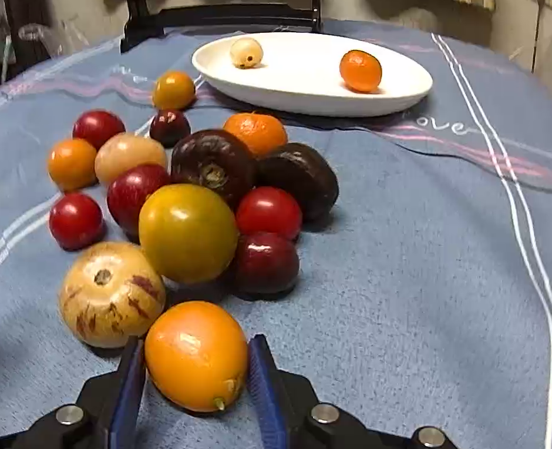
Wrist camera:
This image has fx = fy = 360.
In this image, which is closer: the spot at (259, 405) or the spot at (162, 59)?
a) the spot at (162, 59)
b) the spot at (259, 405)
b
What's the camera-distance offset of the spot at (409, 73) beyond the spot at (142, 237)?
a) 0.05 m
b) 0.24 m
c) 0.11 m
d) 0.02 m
b
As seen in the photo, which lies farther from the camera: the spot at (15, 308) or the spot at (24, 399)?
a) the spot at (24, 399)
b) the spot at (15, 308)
b
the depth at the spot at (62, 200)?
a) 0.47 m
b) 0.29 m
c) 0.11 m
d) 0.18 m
d
